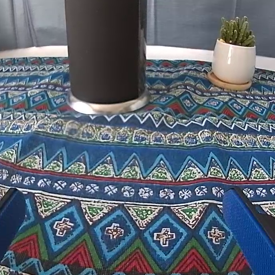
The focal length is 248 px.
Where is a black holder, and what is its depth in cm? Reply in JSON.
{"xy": [106, 39], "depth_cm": 27.5}
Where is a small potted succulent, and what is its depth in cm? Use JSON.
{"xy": [236, 55], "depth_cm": 36.0}
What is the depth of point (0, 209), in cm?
8.0
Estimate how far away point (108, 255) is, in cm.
14.3
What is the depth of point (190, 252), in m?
0.140
